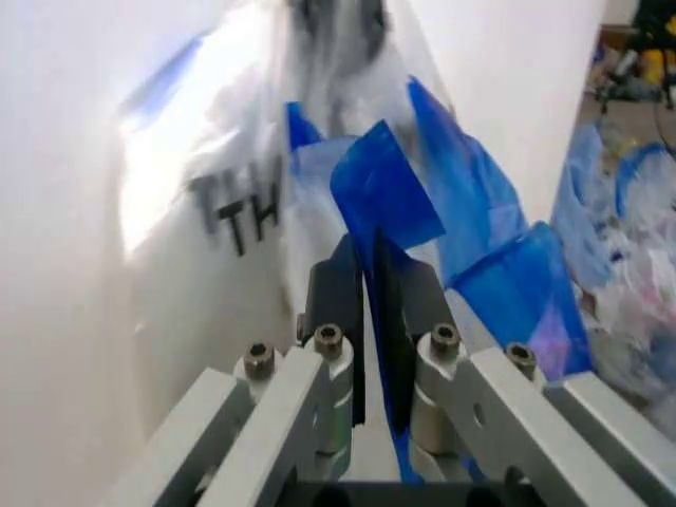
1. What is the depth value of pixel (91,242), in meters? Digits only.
0.229
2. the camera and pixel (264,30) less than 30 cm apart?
yes
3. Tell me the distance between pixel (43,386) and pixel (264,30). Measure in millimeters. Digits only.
241
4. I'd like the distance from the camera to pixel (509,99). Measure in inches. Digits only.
17.6
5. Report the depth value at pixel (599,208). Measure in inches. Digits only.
33.4
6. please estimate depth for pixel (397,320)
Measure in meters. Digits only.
0.098
